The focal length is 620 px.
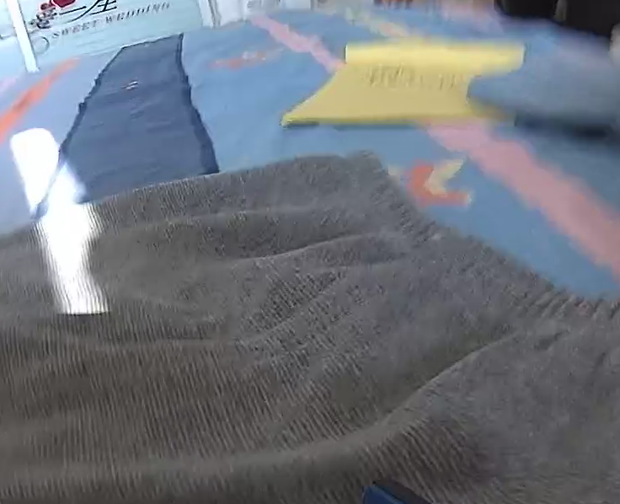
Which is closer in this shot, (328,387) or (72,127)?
(328,387)

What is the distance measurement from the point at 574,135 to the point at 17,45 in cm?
224.3

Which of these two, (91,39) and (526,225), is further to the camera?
(91,39)

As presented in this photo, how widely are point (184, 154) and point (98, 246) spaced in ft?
0.680

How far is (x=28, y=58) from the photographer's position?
7.090ft

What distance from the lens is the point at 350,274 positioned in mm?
269

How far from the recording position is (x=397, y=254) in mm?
276

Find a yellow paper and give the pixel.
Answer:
(408,84)

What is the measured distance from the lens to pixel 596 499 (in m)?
0.160

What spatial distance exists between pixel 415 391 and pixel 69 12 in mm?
2347

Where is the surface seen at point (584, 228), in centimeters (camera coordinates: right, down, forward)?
(15.3, -1.6, 32.6)

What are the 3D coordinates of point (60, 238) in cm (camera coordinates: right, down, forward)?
(-14.8, -1.0, 35.5)

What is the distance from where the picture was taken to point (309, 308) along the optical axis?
0.257 metres

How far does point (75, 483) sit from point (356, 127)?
16.15 inches

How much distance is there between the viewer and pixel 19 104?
3.271ft

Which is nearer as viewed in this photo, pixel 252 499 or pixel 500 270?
pixel 252 499

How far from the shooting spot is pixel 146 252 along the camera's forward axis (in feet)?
1.069

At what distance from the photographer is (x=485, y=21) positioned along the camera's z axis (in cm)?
91.0
